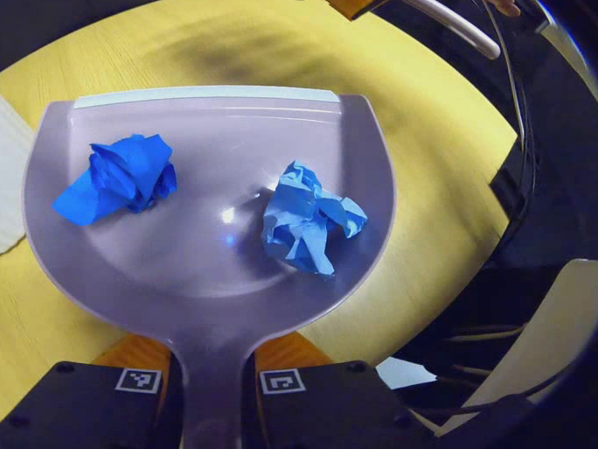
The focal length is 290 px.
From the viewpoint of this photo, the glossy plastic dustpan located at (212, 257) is 14.0cm away.
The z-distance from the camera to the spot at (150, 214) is 13.3cm.
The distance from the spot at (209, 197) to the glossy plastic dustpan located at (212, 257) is 3.8cm.
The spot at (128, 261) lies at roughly 12.2cm from the camera.
